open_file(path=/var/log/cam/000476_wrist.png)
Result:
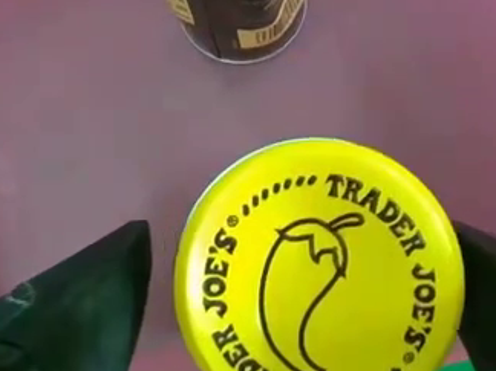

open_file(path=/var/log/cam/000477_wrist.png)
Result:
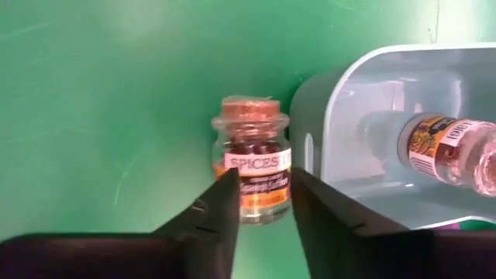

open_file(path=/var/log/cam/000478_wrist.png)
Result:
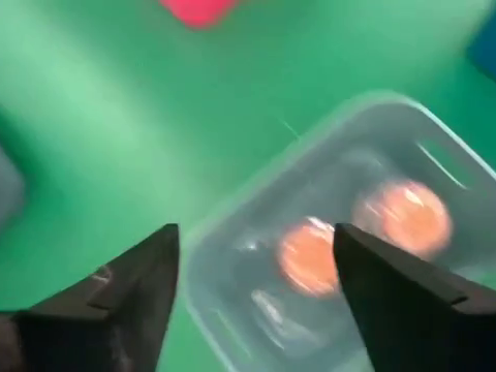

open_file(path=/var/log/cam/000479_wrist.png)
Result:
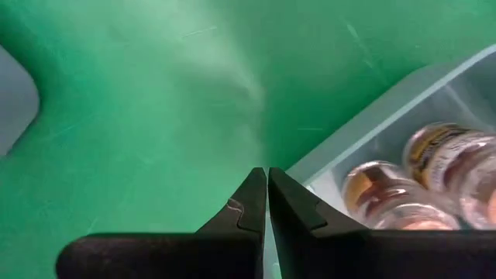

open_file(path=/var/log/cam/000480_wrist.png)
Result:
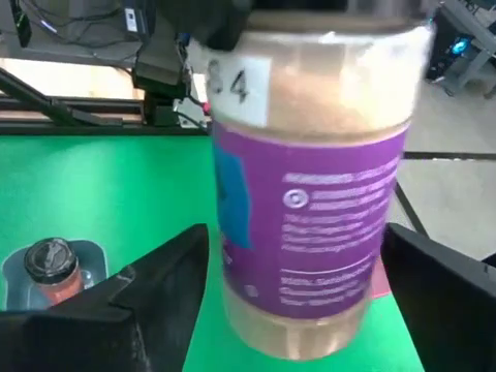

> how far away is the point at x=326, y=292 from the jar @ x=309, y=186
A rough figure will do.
32 mm
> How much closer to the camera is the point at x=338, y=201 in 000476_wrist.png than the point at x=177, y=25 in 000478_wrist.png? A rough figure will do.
189 mm
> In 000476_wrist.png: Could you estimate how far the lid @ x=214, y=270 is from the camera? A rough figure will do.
81 mm
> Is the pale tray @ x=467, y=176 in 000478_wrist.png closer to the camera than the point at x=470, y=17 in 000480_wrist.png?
yes
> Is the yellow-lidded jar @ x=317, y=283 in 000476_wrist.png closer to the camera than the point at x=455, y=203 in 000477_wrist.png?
yes
